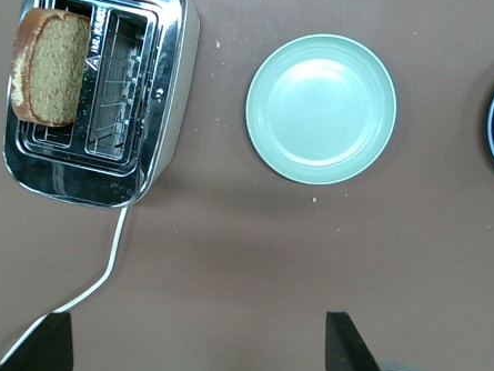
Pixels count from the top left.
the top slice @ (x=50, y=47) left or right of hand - left
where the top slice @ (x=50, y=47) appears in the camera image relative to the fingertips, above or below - above
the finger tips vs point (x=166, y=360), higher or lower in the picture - higher
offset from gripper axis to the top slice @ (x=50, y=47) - 14.4 cm left, 14.0 cm up
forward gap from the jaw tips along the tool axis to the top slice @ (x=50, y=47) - 22.0 cm
